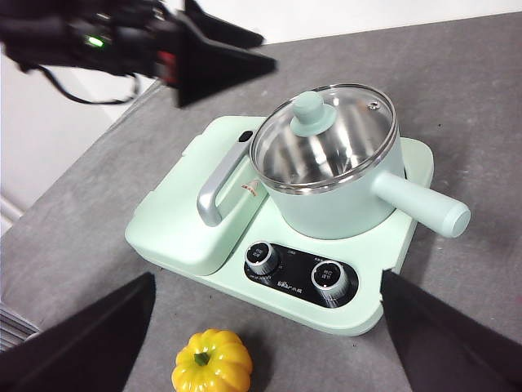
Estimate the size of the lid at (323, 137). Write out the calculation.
Actual span ~ 15.4 cm
Endpoints: (255, 167), (393, 108)
Span in pixels = sqrt((393 - 255)**2 + (167 - 108)**2) = 150 px
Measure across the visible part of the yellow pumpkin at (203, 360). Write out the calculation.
Actual span ~ 8.1 cm
Endpoints: (175, 360), (251, 360)
Span in pixels = 251 - 175 = 76 px
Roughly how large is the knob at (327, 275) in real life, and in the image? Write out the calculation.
Actual span ~ 3.6 cm
Endpoints: (321, 262), (339, 297)
Span in pixels = sqrt((339 - 321)**2 + (297 - 262)**2) = 39 px
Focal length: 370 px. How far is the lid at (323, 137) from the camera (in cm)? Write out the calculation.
Depth = focal length * actual span / span in pixels = 370 * 15.4 / 150 = 38.0 cm
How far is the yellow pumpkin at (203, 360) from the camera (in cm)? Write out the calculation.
Depth = focal length * actual span / span in pixels = 370 * 8.1 / 76 = 39.4 cm
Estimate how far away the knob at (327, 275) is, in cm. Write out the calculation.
Depth = focal length * actual span / span in pixels = 370 * 3.6 / 39 = 34.2 cm
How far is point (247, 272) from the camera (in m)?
0.415
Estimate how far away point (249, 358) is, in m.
0.386
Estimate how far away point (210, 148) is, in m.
0.556
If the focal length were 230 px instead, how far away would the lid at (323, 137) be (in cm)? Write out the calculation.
Depth = focal length * actual span / span in pixels = 230 * 15.4 / 150 = 23.6 cm
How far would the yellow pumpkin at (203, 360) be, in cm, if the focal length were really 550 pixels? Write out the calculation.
Depth = focal length * actual span / span in pixels = 550 * 8.1 / 76 = 58.6 cm
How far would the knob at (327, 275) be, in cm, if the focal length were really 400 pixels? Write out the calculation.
Depth = focal length * actual span / span in pixels = 400 * 3.6 / 39 = 36.9 cm
